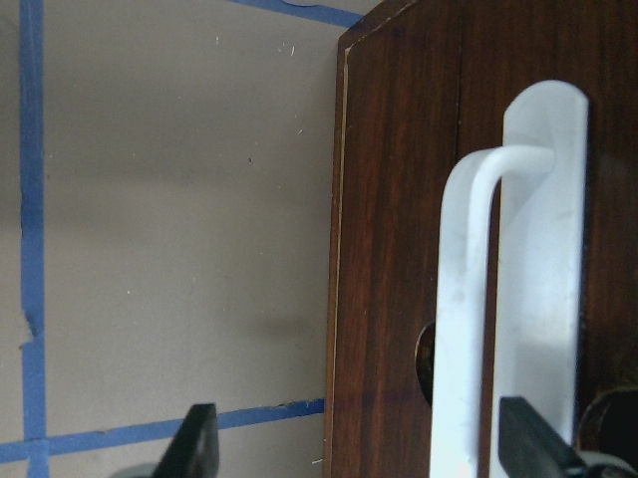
i need the depth for the point at (x=495, y=57)
163 millimeters
what depth is the point at (x=434, y=124) at
196 millimeters
Tell me the distance between the point at (x=495, y=57) and the point at (x=336, y=156).
133 millimeters
the depth at the point at (x=557, y=86)?
133 millimeters
How much farther into the scene does the point at (x=336, y=156) lie than the point at (x=621, y=403)?
162 millimeters
From this vantage point, how far off is the point at (x=263, y=80)?
267 millimeters
Taking 570 millimeters as the threshold, is the point at (x=186, y=158) beyond it from the camera?
no
